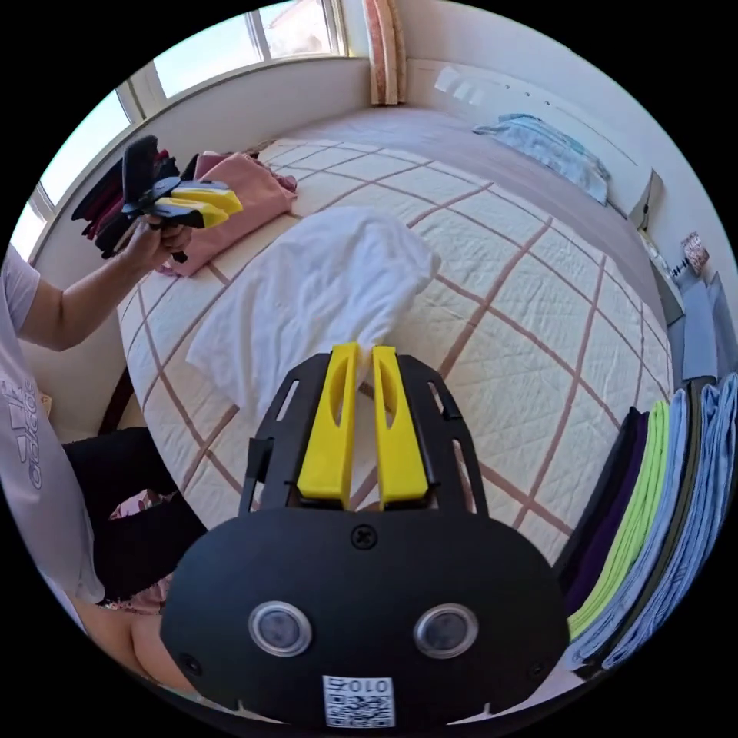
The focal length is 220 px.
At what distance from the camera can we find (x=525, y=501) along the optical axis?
7.12 inches

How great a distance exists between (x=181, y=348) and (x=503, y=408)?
44.9 centimetres

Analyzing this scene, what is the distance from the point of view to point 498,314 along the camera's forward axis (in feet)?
0.81

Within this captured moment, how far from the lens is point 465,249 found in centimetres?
28.3

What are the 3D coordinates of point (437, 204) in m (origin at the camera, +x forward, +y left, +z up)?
(0.322, -0.131, 0.329)

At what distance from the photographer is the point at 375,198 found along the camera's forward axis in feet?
1.09

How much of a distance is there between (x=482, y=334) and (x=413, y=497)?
237 millimetres

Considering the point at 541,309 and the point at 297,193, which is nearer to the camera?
the point at 541,309

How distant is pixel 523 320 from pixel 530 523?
0.837 ft

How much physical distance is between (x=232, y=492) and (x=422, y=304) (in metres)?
0.32

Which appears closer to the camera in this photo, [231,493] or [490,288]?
[231,493]

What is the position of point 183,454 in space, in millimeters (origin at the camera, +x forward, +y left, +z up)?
(209, 244, -101)

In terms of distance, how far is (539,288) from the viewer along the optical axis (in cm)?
25.9

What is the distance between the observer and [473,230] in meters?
0.30

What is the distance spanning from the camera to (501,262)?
27.4 cm

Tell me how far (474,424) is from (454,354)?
3.18 inches

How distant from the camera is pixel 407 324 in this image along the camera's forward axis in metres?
0.25

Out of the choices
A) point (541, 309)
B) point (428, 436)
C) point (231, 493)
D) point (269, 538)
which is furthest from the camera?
point (541, 309)

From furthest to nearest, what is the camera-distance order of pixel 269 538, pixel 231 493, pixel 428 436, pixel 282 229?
1. pixel 282 229
2. pixel 231 493
3. pixel 428 436
4. pixel 269 538

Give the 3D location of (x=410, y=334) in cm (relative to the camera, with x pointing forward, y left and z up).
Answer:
(24.4, -4.8, 5.0)

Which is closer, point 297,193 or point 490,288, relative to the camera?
point 490,288

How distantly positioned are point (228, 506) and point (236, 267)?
0.36 m

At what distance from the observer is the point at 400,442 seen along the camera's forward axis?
7.4 centimetres
